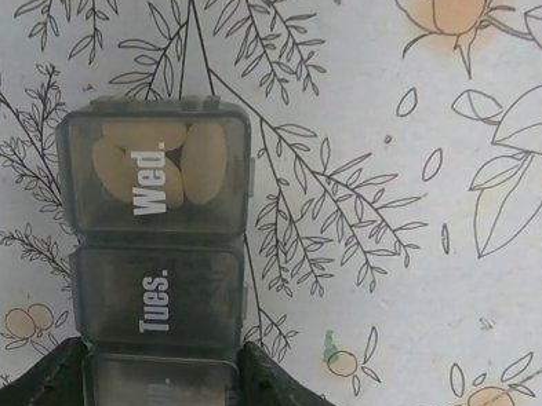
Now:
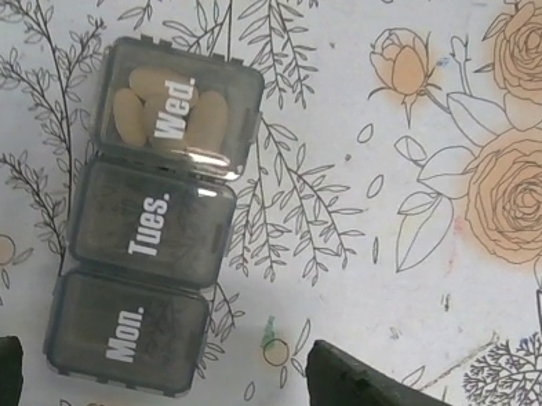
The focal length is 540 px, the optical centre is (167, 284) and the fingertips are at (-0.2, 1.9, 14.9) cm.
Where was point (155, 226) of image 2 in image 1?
[160, 303]
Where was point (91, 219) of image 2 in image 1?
[94, 306]
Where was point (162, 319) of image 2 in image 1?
[191, 386]
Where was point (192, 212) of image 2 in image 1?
[196, 283]
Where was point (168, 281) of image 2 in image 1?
[189, 350]
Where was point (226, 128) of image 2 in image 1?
[212, 190]
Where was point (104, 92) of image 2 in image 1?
[69, 176]
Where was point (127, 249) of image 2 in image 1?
[138, 329]
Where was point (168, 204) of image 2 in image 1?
[169, 279]
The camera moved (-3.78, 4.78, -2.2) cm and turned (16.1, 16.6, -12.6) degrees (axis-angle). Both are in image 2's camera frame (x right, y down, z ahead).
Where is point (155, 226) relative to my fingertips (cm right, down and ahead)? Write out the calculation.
In image 1: (160, 303)
Lens distortion: small
Corrected for the turn = (160, 303) rotated by (-16.1, -16.6, 12.6) degrees = (-29, 445)
Disparity in y = 445 - 226 = 219 px
Pixels from centre = 445 - 284 = 161 px
Depth = (focal length * move down - pixels from centre * move ahead) / disparity = (540 * 4.78 - 161 * (-2.2)) / 219 = (2581.2 - (-354.2)) / 219 = 2935.4 / 219 = 13.4 cm
Right of the camera = (x - centre x) * depth / focal length = (155 - 167) * 13.4 / 540 = -0.3 cm
Down from the camera = (y - centre y) * depth / focal length = (226 - 284) * 13.4 / 540 = -1.4 cm
Offset = (right, down, depth) - fingertips = (-0.3, -1.4, 13.4) - (-0.2, 1.9, 14.9) = (-0.1, -3.3, -1.5) cm
Between the fingers? no
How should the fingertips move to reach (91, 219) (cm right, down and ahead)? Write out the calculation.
In image 1: (94, 306)
Lens distortion: small
Corrected for the turn = (94, 306) rotated by (-16.1, -16.6, 12.6) degrees = (-107, 435)
Disparity in y = 435 - 219 = 216 px
Pixels from centre = 435 - 284 = 151 px
Depth = (focal length * move down - pixels from centre * move ahead) / disparity = (540 * 4.78 - 151 * (-2.2)) / 216 = (2581.2 - (-332.2)) / 216 = 2913.4 / 216 = 13.5 cm
Right of the camera = (x - centre x) * depth / focal length = (91 - 167) * 13.5 / 540 = -1.9 cm
Down from the camera = (y - centre y) * depth / focal length = (219 - 284) * 13.5 / 540 = -1.6 cm
Offset = (right, down, depth) - fingertips = (-1.9, -1.6, 13.5) - (-0.2, 1.9, 14.9) = (-1.7, -3.5, -1.4) cm
Between the fingers? no
